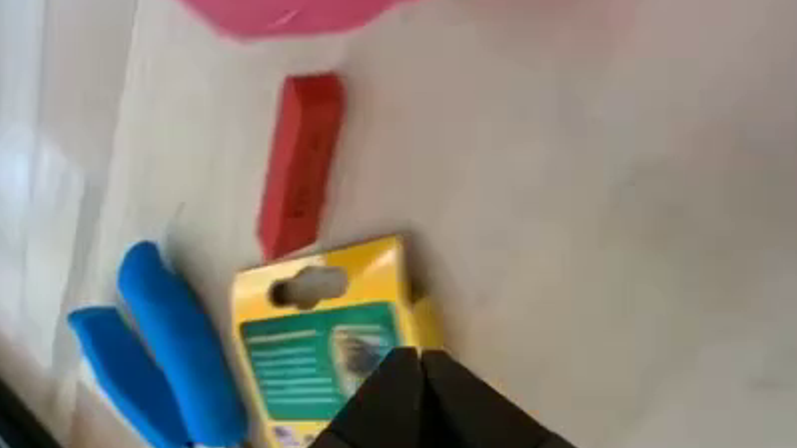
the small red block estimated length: 4.9 cm
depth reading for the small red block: 15.9 cm
